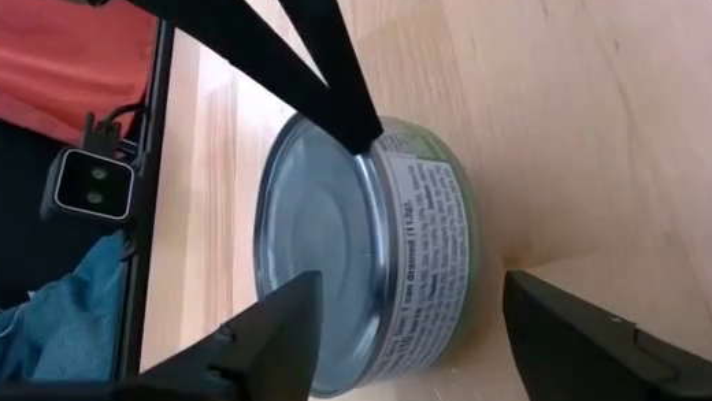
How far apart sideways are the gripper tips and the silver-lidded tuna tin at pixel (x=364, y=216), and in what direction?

1.3 centimeters left

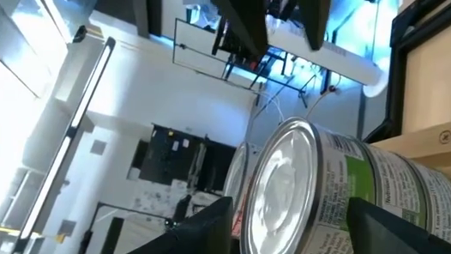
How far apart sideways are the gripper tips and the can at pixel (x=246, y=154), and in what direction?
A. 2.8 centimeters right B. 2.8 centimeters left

B

